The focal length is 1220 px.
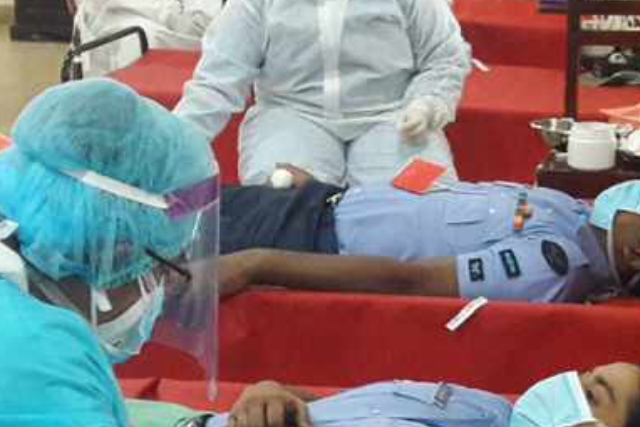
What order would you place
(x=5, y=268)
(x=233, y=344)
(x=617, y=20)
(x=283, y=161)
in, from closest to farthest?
(x=5, y=268) < (x=233, y=344) < (x=283, y=161) < (x=617, y=20)

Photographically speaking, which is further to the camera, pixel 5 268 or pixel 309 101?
pixel 309 101

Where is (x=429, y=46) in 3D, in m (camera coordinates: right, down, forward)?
(0.27, -0.41, 3.00)

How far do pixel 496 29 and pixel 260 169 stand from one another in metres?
1.96

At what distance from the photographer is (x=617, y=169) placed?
2653 millimetres

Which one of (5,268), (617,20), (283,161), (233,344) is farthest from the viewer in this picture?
(617,20)

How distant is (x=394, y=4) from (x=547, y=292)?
97 centimetres

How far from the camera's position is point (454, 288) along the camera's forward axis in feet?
7.44

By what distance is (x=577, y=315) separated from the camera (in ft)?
7.10

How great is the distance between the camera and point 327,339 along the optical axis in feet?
7.53

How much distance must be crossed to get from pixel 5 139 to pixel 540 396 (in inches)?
34.0

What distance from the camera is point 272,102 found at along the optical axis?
3.02 m

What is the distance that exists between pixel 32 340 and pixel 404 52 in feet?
6.59

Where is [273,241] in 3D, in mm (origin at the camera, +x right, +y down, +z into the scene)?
(-92, 57, 2455)

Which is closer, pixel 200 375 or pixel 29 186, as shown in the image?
pixel 29 186

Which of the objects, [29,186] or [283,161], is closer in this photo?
[29,186]

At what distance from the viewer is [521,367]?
2.22 m

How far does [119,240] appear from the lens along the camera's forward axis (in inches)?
51.8

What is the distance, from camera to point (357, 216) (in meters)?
2.46

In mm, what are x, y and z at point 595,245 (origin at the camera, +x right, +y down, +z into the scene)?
(526, 61, 2294)

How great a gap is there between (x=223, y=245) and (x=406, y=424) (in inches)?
33.1

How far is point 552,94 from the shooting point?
12.1 ft

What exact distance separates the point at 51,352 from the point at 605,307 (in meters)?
1.33
